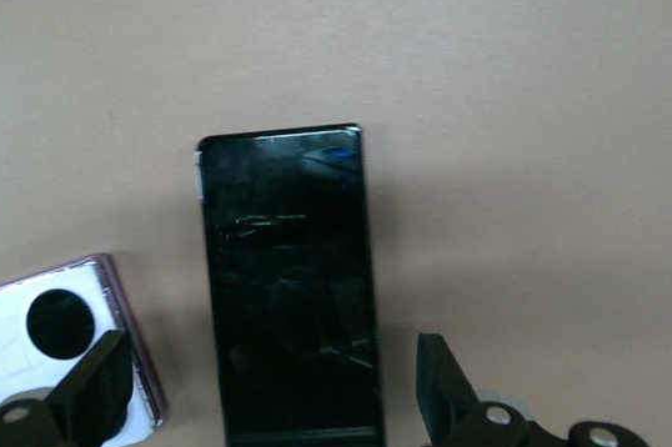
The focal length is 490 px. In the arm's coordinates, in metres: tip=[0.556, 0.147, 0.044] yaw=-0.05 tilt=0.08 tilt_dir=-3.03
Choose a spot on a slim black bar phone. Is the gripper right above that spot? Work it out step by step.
Slim black bar phone: pixel (291, 291)
Where the gripper would land: (290, 296)
Gap right in the image: about 0.001 m
Gap up in the image: about 0.002 m
Image right, in the arm's axes = (cos(yaw), sin(yaw)) = (cos(-0.05), sin(-0.05)) = (0.999, -0.050)
Image up, in the arm's axes = (-sin(yaw), cos(yaw)) = (0.050, 0.999)
Move = gap right * image right + gap up * image up = 0.001 * (0.999, -0.050) + 0.002 * (0.050, 0.999) = (0.001, 0.002) m
Goal = tip + move = (0.556, 0.147) + (0.001, 0.002) = (0.557, 0.149) m
Length of the move = sqrt(0.001^2 + 0.002^2) = 0.002 m
Lined up (within 0.02 m)? 0.002 < 0.02, so yes
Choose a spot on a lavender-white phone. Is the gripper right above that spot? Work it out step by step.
Lavender-white phone: pixel (46, 336)
Where the gripper would land: (290, 296)
Gap right in the image: about -0.107 m
Gap up in the image: about -0.017 m
Image right, in the arm's axes = (cos(yaw), sin(yaw)) = (cos(-0.05), sin(-0.05)) = (0.999, -0.050)
Image up, in the arm's axes = (-sin(yaw), cos(yaw)) = (0.050, 0.999)
Move = gap right * image right + gap up * image up = -0.107 * (0.999, -0.050) + (-0.017) * (0.050, 0.999) = (-0.108, -0.012) m
Goal = tip + move = (0.556, 0.147) + (-0.108, -0.012) = (0.448, 0.135) m
Length of the move = sqrt((-0.108)^2 + (-0.012)^2) = 0.109 m
Lined up (within 0.02 m)? 0.109 >= 0.02, so no
